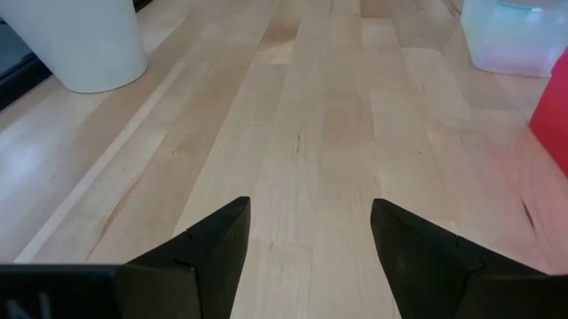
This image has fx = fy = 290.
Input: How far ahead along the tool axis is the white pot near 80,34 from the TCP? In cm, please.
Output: 20.0 cm.
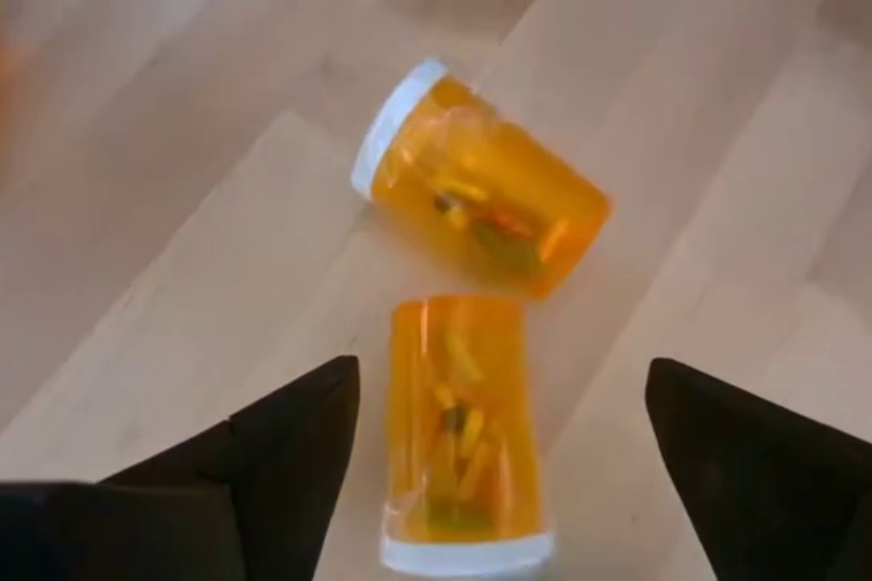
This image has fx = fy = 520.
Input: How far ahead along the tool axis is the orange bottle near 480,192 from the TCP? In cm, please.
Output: 5.5 cm.
